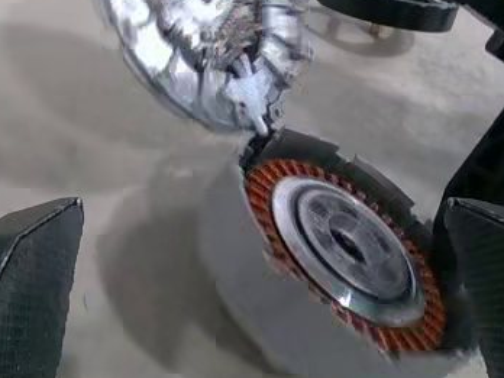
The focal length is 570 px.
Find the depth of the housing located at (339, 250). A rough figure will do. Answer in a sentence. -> It's about 145mm away.
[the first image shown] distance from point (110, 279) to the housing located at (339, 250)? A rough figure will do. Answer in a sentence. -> It's about 56mm.
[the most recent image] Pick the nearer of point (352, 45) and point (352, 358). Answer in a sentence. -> Point (352, 358) is nearer the lens.
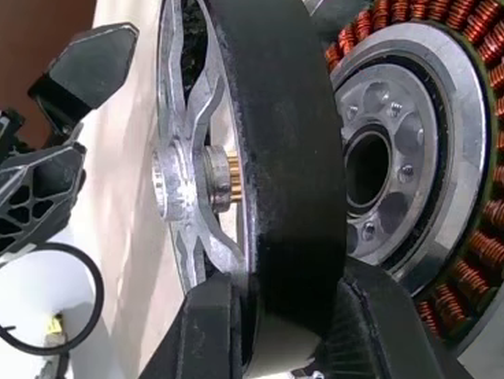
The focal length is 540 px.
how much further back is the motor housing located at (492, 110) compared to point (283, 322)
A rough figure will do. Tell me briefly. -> Estimated 21mm.
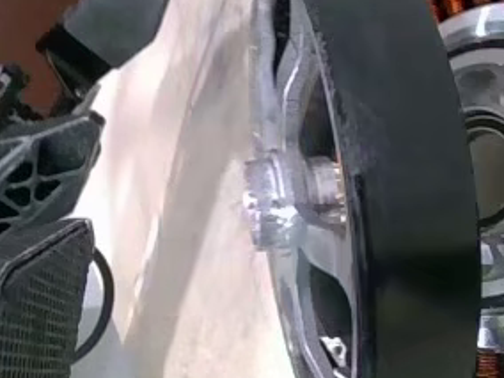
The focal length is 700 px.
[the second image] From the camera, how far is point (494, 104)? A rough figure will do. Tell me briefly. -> Somewhere near 102mm.
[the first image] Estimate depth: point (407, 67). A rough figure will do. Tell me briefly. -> 290mm, roughly.
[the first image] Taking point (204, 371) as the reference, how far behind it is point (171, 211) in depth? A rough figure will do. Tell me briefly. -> Approximately 26mm.
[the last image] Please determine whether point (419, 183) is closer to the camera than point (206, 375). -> Yes
